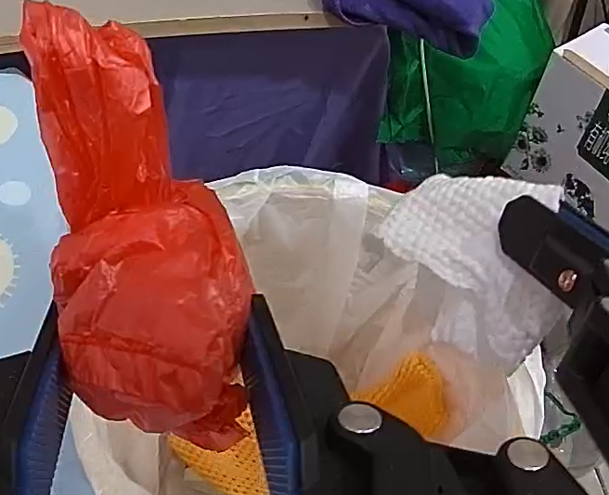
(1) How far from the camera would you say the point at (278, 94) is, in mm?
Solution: 678mm
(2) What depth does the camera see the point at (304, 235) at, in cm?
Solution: 38.1cm
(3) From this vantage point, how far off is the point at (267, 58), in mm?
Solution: 631mm
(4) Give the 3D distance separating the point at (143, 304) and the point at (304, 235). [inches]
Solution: 11.2in
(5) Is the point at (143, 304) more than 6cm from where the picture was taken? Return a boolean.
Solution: true
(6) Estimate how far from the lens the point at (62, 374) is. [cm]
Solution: 9.8cm
